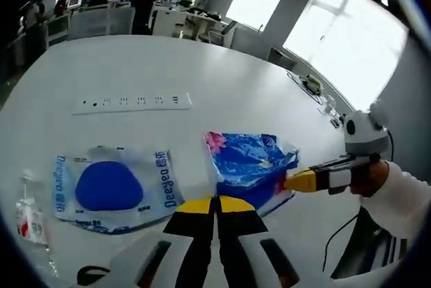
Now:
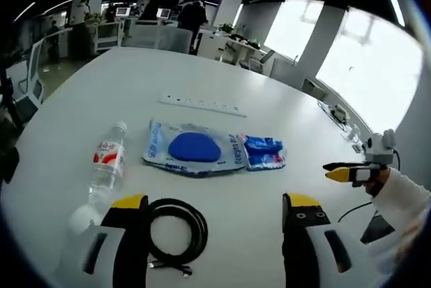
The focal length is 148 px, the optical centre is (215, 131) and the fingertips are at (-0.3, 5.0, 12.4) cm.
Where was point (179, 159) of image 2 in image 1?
[90, 210]
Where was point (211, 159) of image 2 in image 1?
[129, 204]
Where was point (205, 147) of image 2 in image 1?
[119, 184]
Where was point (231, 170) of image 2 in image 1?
[161, 218]
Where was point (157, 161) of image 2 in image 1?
[67, 218]
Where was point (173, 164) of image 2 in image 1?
[83, 220]
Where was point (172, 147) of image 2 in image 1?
[79, 192]
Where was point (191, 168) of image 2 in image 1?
[106, 222]
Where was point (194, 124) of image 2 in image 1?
[105, 146]
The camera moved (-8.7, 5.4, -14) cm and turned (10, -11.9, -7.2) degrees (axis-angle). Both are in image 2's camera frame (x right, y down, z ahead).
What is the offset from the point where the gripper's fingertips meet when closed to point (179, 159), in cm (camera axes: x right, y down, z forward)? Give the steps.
Same point in image 1: (90, 210)
Lens distortion: too large to triangulate
Depth by eye ≈ 27.9 cm
Right of the camera ≈ -7.0 cm
Down from the camera ≈ 5.5 cm
Offset = (right, down, depth) - fingertips = (-7.0, 5.5, 27.9) - (-0.3, 5.0, 12.4) = (-6.7, 0.5, 15.5) cm
Between the fingers? no
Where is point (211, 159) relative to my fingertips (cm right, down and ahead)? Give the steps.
Same point in image 1: (129, 204)
Lens distortion: too large to triangulate
Depth by eye ≈ 29.6 cm
Right of the camera = (x - centre x) * depth / focal length = (211 - 215) * 29.6 / 148 = -0.8 cm
Down from the camera = (y - centre y) * depth / focal length = (159 - 131) * 29.6 / 148 = 5.6 cm
Offset = (right, down, depth) - fingertips = (-0.8, 5.6, 29.6) - (-0.3, 5.0, 12.4) = (-0.5, 0.6, 17.2) cm
Between the fingers? no
